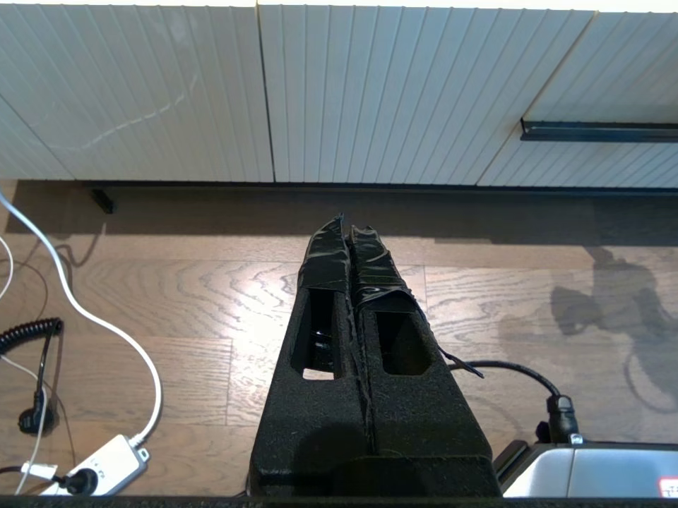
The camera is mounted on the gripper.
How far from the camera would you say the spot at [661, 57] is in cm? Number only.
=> 50.6
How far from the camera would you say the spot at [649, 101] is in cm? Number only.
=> 57.1
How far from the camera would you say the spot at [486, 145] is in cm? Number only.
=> 65.5
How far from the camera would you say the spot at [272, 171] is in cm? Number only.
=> 70.6
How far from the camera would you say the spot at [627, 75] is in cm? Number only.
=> 53.0
